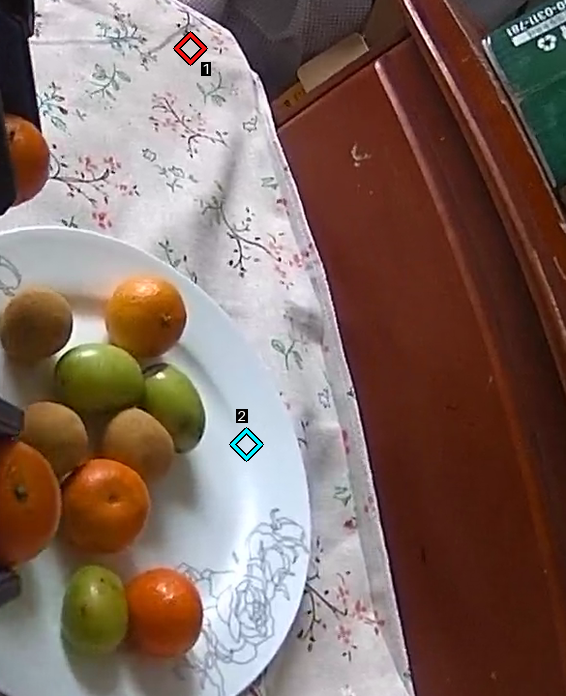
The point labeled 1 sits 47.3 cm from the camera.
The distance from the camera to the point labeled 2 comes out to 33.2 cm.
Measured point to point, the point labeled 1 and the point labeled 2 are 29.5 cm apart.
